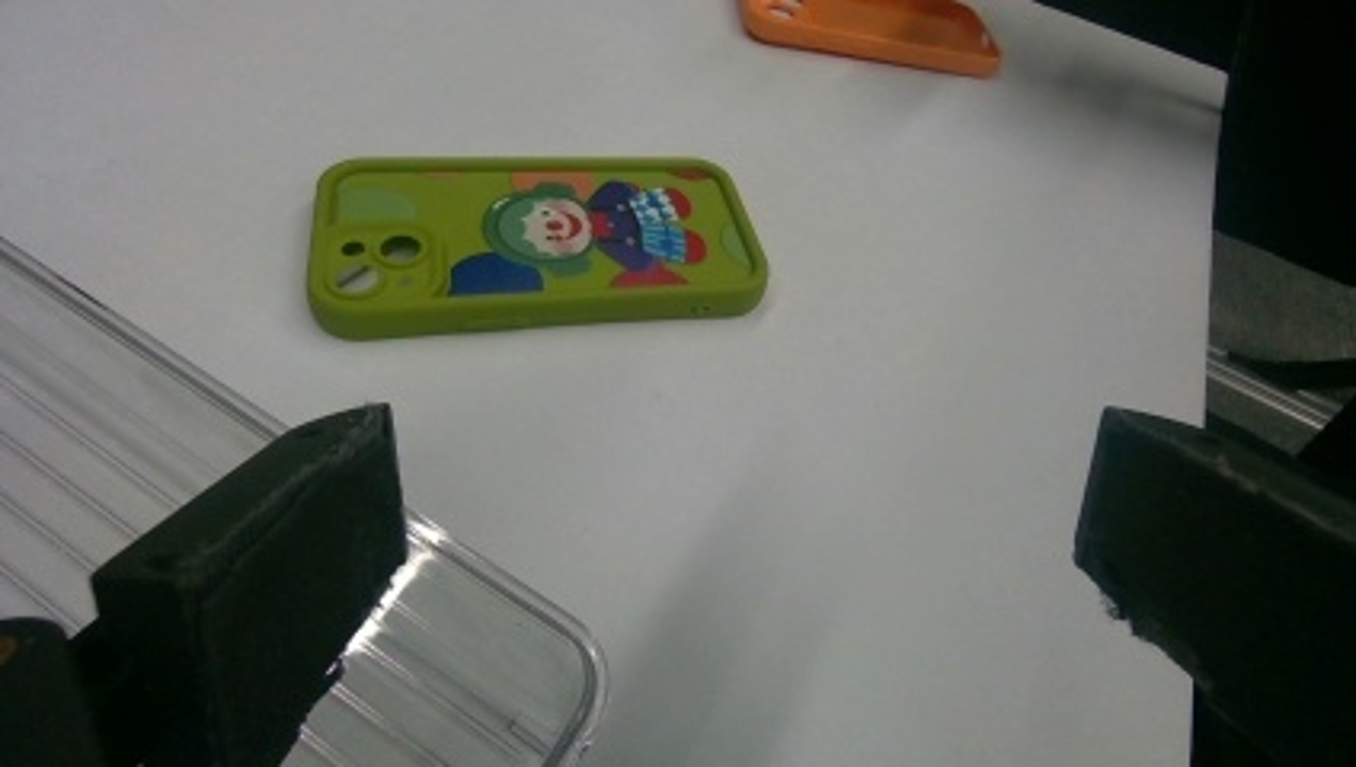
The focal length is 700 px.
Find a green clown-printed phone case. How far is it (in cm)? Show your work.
Pixel: (458, 244)
Edge pixels: (311, 249), (759, 249)
Size in pixels = 759 - 311 = 448 px
True size ≈ 14.8 cm
Distance = focal length × true size / size in pixels = 700 × 14.8 / 448 = 23.1 cm
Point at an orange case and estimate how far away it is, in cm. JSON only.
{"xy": [916, 33], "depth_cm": 41.4}
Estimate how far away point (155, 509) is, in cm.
16.8
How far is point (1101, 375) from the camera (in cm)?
26.0
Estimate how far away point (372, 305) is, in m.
0.206
